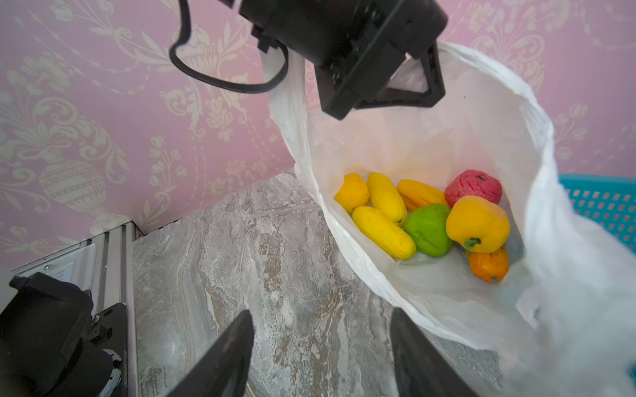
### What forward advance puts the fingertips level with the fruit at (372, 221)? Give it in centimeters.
Around 25.2 cm

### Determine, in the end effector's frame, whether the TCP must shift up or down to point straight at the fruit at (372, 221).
Down

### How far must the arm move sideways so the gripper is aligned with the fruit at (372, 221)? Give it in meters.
0.087 m to the right

